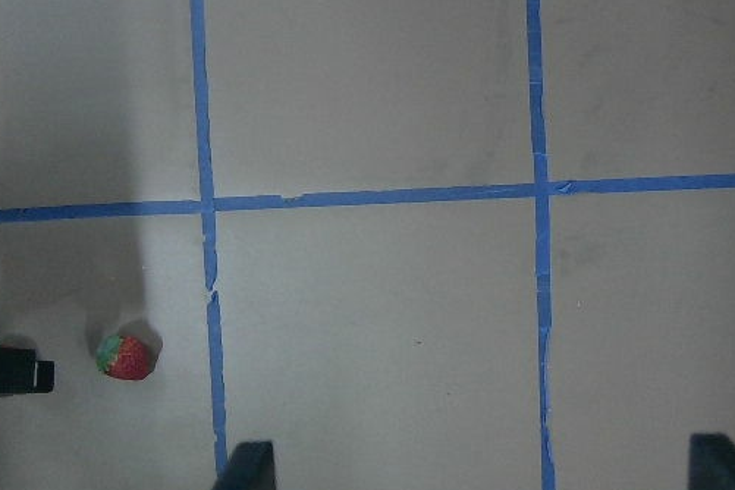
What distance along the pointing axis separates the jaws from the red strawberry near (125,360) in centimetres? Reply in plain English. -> The remaining forward travel before the fingers are even with the red strawberry near (125,360) is 30.6 cm.
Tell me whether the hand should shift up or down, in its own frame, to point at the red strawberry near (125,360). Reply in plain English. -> For pointing at the red strawberry near (125,360), the required vertical shift in the gripper's frame is down.
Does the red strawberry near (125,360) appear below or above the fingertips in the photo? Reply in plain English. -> The red strawberry near (125,360) appears above the fingertips in the photo.
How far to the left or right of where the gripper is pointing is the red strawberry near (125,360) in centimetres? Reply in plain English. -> The left/right displacement of the red strawberry near (125,360) relative to the tool tip is 22.5 cm left.
